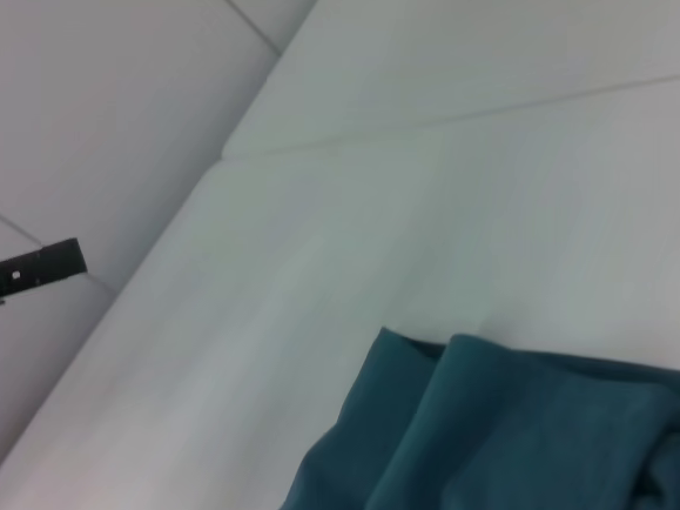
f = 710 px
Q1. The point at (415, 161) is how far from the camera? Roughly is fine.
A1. The point at (415, 161) sits about 57 centimetres away.

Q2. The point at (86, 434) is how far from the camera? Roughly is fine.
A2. The point at (86, 434) sits about 69 centimetres away.

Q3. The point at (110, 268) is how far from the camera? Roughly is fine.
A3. The point at (110, 268) sits about 91 centimetres away.

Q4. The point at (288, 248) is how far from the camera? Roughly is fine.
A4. The point at (288, 248) sits about 63 centimetres away.

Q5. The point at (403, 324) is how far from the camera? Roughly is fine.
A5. The point at (403, 324) sits about 46 centimetres away.

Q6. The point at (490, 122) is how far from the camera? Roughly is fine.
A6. The point at (490, 122) sits about 53 centimetres away.

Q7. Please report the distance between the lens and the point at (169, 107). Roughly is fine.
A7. Around 92 centimetres.

